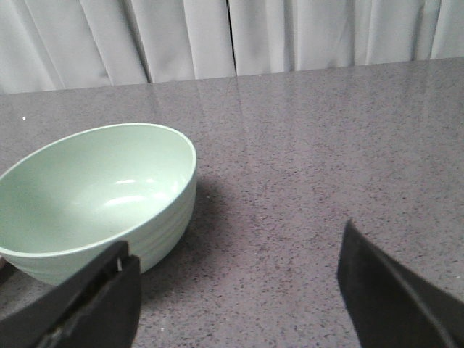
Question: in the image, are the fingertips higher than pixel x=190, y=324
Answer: yes

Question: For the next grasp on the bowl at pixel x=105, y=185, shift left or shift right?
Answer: left

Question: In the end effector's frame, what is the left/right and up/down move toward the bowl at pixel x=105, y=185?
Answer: left 0.154 metres and down 0.102 metres

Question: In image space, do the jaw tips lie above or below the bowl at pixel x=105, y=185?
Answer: below

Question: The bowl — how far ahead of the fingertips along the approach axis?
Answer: around 0.295 metres

